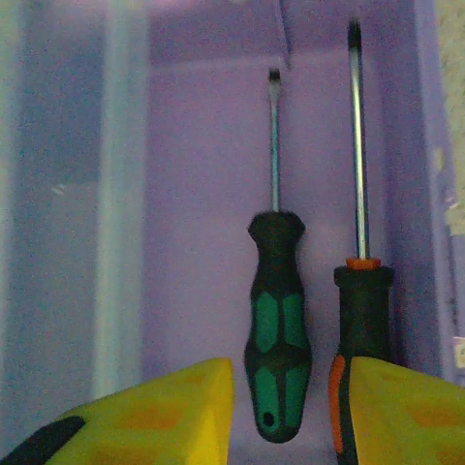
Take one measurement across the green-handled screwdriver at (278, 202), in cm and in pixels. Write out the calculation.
Physical size ≈ 17.5 cm
Endpoints: (278, 71), (278, 442)
Apparent size = 442 − 71 = 371 px
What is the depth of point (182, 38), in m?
0.186
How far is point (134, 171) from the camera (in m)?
0.205
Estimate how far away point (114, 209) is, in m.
0.205
